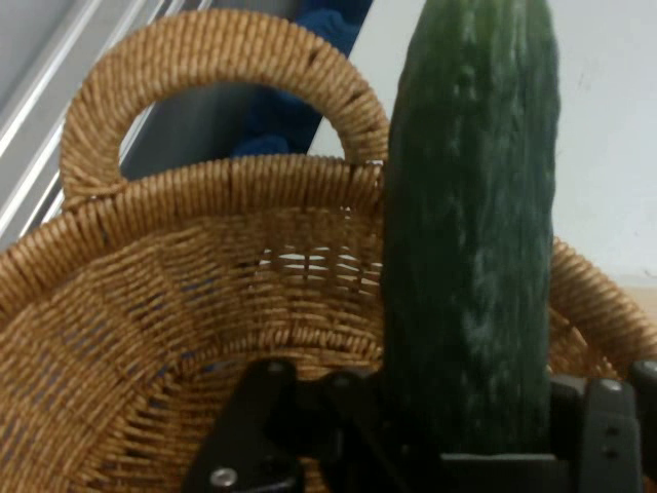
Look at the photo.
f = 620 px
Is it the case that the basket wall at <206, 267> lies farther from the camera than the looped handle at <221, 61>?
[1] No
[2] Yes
[2] Yes
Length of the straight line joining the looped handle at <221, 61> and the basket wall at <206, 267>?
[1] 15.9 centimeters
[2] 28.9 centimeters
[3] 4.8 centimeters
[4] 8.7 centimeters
[4] 8.7 centimeters
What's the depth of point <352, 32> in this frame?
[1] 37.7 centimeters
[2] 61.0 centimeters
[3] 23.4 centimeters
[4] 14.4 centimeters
[2] 61.0 centimeters
